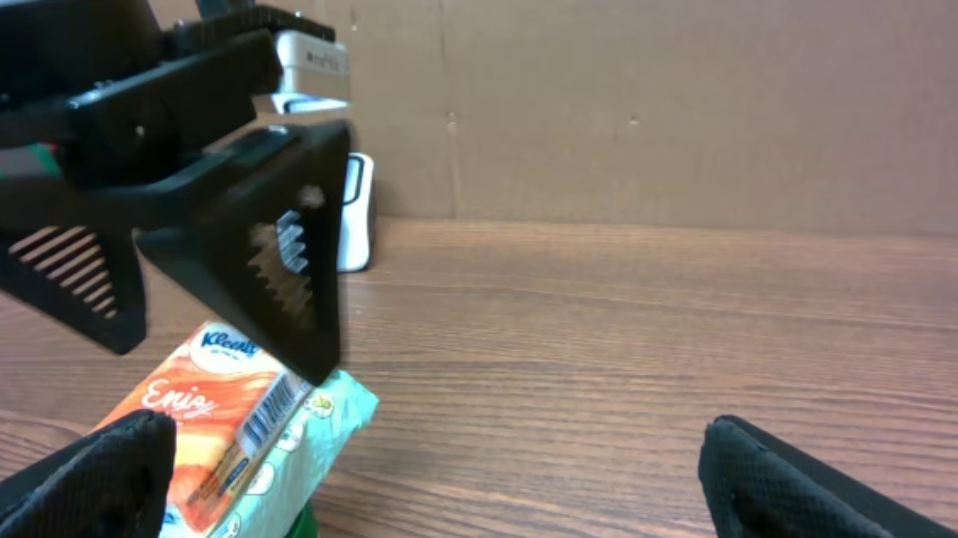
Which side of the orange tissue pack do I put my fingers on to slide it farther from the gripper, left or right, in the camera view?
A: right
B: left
A
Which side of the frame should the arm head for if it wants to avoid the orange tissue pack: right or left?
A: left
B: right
B
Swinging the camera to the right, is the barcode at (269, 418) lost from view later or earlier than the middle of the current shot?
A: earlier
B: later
A
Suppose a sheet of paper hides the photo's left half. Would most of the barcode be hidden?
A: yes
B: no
A
